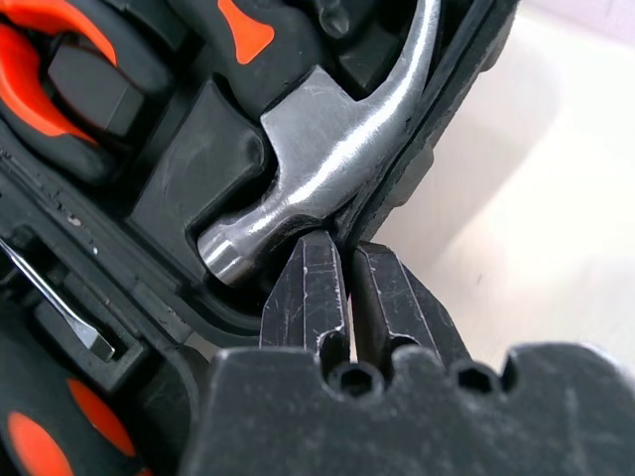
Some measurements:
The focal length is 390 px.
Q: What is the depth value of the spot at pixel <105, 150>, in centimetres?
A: It's about 13.5 cm away.
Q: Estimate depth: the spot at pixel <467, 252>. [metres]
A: The depth is 0.137 m.
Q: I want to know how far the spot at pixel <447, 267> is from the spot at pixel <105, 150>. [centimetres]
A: Approximately 12.6 cm.
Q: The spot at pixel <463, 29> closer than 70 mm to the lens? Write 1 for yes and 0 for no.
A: 0
